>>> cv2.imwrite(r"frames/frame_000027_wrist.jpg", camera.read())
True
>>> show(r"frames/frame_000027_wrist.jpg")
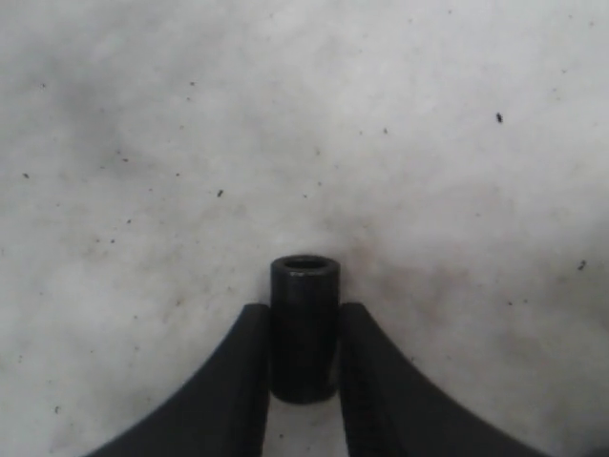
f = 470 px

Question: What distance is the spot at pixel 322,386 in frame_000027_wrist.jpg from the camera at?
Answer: Approximately 0.115 m.

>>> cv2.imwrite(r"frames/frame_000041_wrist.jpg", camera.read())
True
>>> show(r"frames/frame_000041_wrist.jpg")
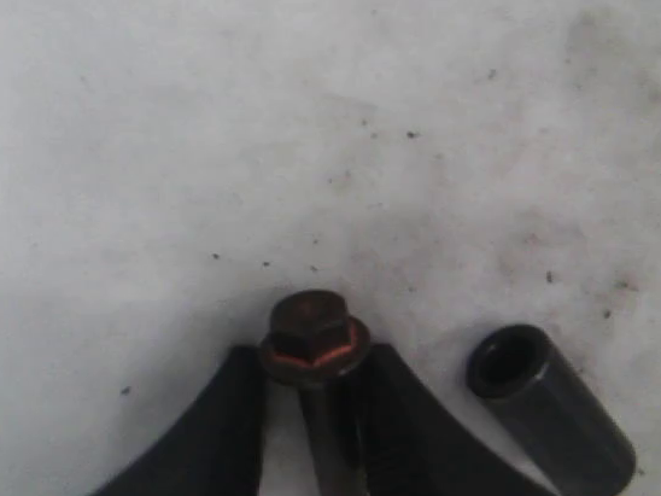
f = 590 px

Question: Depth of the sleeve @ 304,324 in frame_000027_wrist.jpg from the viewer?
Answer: I'd say 0.111 m.

